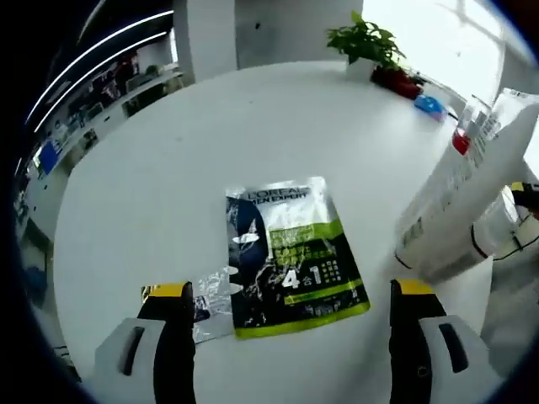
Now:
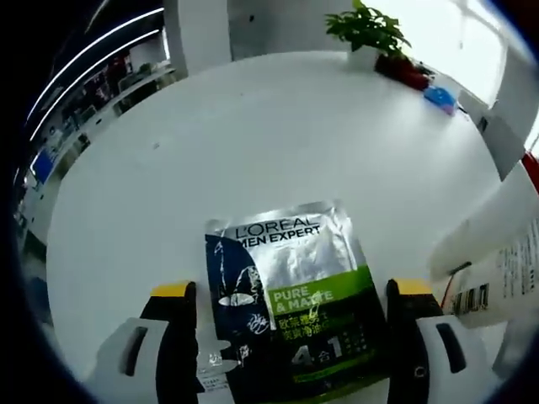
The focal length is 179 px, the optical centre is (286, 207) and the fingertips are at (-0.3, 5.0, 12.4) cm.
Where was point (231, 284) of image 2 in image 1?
[241, 229]
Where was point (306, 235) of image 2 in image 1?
[297, 198]
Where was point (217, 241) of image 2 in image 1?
[234, 202]
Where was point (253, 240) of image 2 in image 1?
[260, 200]
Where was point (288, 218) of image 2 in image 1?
[285, 188]
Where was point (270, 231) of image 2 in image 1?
[272, 194]
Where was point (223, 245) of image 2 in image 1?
[238, 204]
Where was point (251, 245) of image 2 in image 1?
[259, 203]
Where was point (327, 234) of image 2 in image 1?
[312, 199]
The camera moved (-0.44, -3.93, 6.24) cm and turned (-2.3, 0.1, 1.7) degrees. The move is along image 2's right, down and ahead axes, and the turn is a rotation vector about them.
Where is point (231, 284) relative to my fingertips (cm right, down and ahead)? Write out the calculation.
In image 1: (241, 229)
Lens distortion: too large to triangulate
Depth by eye ≈ 11.4 cm
Right of the camera ≈ -3.9 cm
Down from the camera ≈ 5.5 cm
From the fingertips = (right, down, depth) − fingertips = (-3.9, 5.5, 11.4) − (-0.3, 5.0, 12.4) = (-3.6, 0.5, -1.0) cm
Would the fingertips close on that exact spot? maybe
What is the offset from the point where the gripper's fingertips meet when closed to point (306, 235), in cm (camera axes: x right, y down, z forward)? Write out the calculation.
In image 1: (297, 198)
Lens distortion: small
With the camera's turn undone = (297, 198) rotated by (2.3, -0.1, -1.7) degrees = (296, 190)
Shift in y = 190 − 235 = -45 px
Pixels from centre = 190 − 207 = -17 px
Depth = (focal length × move down − pixels from centre × move ahead) ÷ shift = (179 × (-3.93) − (-17) × 6.24) ÷ (-45) = (-703.47 − (-106.08)) ÷ (-45) = -597.39 ÷ (-45) = 13.3 cm
Right of the camera = (x − centre x) × depth ÷ focal length = (306 − 286) × 13.3 ÷ 179 = 1.5 cm
Down from the camera = (y − centre y) × depth ÷ focal length = (235 − 207) × 13.3 ÷ 179 = 2.1 cm
From the fingertips = (right, down, depth) − fingertips = (1.5, 2.1, 13.3) − (-0.3, 5.0, 12.4) = (1.8, -2.9, 0.9) cm
Would the fingertips close on that exact spot? no
